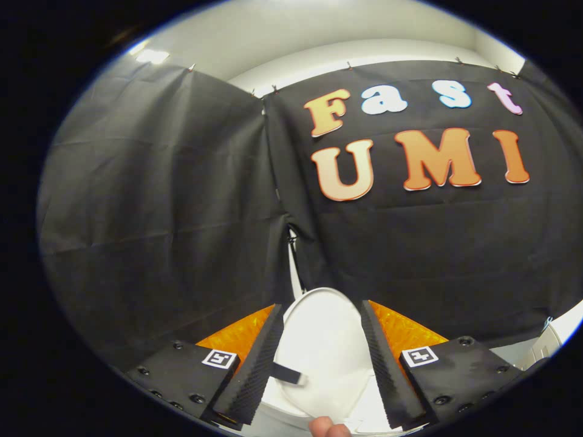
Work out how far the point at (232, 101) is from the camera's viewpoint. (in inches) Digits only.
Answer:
40.2
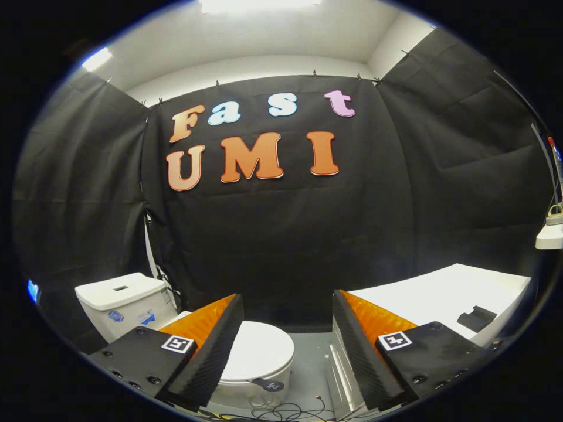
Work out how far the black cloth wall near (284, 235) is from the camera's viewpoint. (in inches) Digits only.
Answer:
42.9
